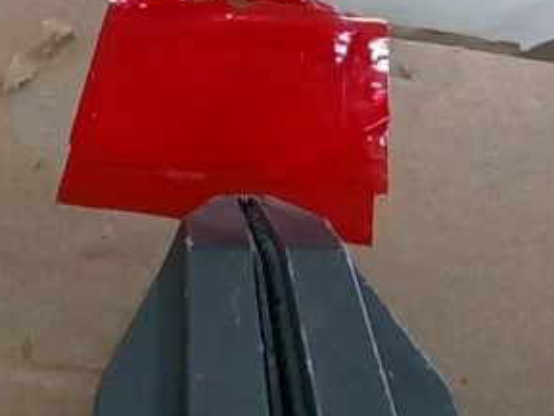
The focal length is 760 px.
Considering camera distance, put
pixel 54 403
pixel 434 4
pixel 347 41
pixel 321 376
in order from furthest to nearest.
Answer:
1. pixel 434 4
2. pixel 347 41
3. pixel 54 403
4. pixel 321 376

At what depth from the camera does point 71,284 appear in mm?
98

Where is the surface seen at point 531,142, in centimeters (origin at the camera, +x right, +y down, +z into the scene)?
(4.0, -1.0, 12.4)

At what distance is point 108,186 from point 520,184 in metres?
0.062

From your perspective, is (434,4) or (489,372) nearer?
(489,372)

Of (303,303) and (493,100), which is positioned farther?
(493,100)

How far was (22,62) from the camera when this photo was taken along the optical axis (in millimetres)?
116

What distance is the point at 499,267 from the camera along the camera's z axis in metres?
0.111

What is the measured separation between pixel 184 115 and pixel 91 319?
1.40 inches

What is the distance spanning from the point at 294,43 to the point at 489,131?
0.112ft

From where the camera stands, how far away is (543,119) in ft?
0.416

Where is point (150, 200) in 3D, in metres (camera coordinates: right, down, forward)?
(-0.018, -0.001, 0.107)

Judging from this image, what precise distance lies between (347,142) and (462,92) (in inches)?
1.00

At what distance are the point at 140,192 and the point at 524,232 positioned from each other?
0.056 metres

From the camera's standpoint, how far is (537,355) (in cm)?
10.5

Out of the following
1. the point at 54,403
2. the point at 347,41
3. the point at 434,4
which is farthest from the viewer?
the point at 434,4

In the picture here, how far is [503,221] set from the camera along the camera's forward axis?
11.5cm

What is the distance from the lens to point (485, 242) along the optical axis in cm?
11.3

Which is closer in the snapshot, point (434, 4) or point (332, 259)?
point (332, 259)

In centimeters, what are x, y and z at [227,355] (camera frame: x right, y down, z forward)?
(-0.4, 1.2, 6.4)

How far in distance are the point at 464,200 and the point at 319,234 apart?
42mm

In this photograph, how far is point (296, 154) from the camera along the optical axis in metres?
0.114

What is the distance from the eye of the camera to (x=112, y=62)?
11.8cm
